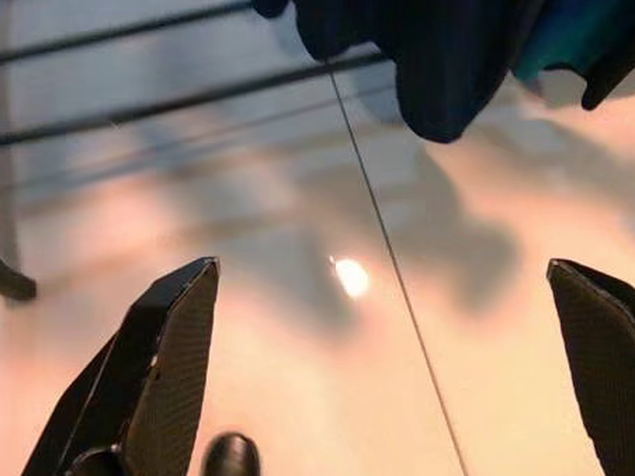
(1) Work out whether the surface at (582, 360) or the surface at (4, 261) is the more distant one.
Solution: The surface at (4, 261).
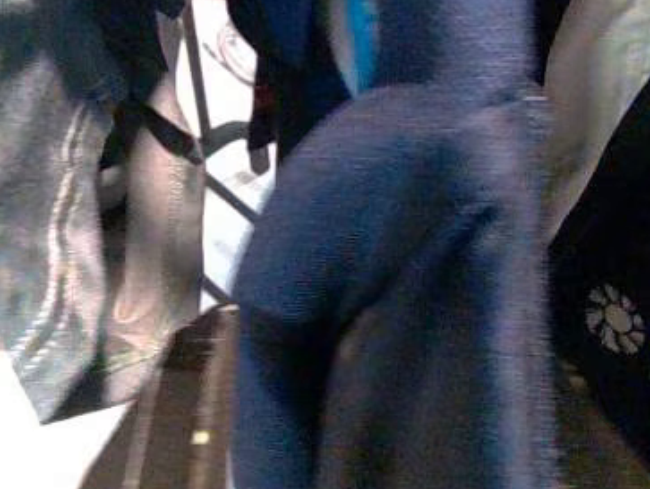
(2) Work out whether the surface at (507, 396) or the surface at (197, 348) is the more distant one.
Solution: The surface at (197, 348).
